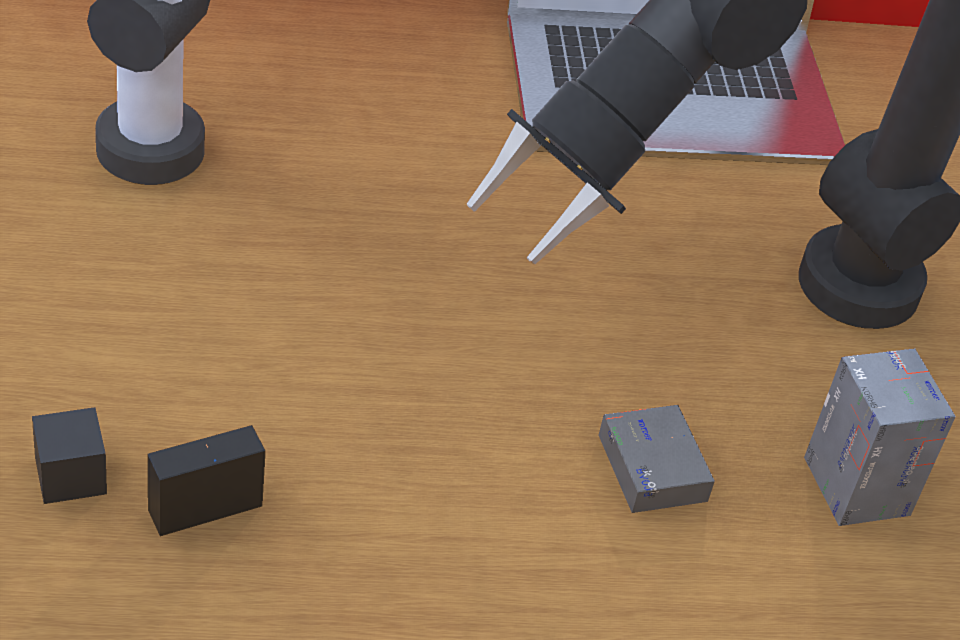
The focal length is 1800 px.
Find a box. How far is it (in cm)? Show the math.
Pixel: (655, 458)
Edge pixels: (636, 410), (676, 505)
Size in pixels = √((676 - 636)² + (505 - 410)²) = 103 px
Physical size ≈ 9.1 cm
Distance from the camera = focal length · physical size / size in pixels = 1800 · 9.1 / 103 = 159.0 cm
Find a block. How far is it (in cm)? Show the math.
Pixel: (69, 455)
Edge pixels: (63, 412), (77, 498)
Size in pixels = √((77 - 63)² + (498 - 412)²) = 87 px
Physical size ≈ 6.9 cm
Distance from the camera = focal length · physical size / size in pixels = 1800 · 6.9 / 87 = 142.8 cm
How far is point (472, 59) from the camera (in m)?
1.922
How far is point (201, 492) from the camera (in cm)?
140.3
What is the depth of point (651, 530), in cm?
148.5
